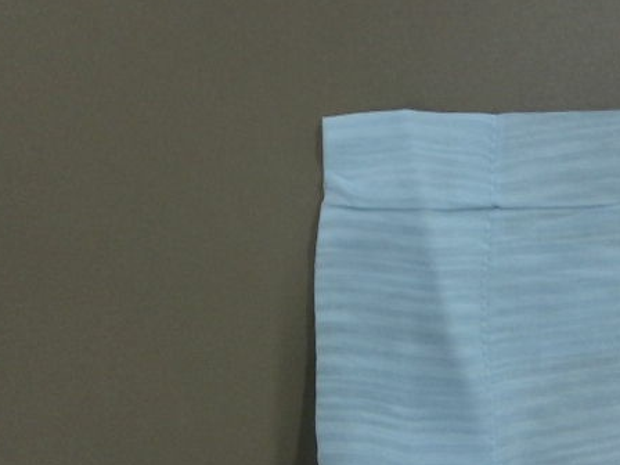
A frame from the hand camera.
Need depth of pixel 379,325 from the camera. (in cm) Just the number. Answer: 17.5
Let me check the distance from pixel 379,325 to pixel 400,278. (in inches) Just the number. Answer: 0.6
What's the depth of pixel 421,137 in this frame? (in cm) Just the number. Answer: 17.7
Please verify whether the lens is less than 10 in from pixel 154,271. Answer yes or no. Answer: Yes.
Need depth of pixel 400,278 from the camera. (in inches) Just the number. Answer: 6.9
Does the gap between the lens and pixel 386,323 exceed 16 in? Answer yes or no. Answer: No.
